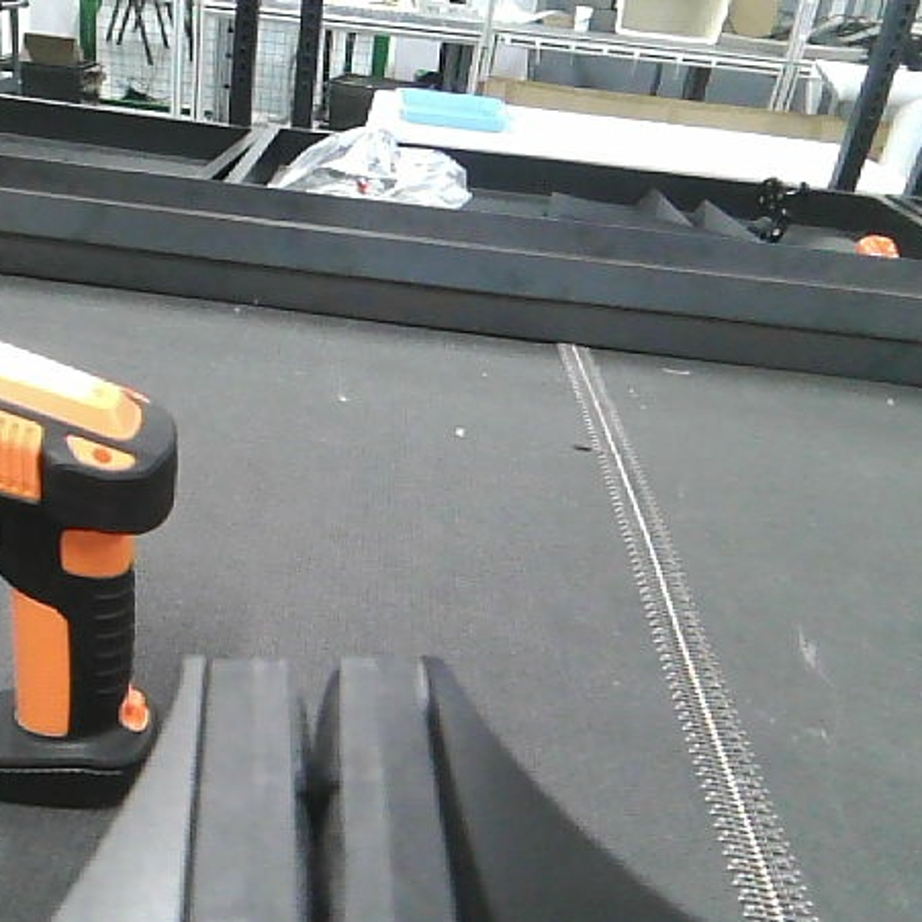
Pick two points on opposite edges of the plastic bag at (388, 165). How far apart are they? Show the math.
Real span ~ 27.0 cm
Opposite edges: (300, 156), (465, 174)
Apparent span = sqrt((465 - 300)**2 + (174 - 156)**2) = 166 px
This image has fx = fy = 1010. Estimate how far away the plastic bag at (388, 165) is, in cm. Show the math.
Depth = focal length * real span / apparent span = 1010 * 27.0 / 166 = 164.3 cm
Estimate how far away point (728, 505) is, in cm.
67.3
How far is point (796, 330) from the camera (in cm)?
88.6
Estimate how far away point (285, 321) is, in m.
0.89
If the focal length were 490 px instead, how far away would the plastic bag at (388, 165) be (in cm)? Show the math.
Depth = focal length * real span / apparent span = 490 * 27.0 / 166 = 79.7 cm
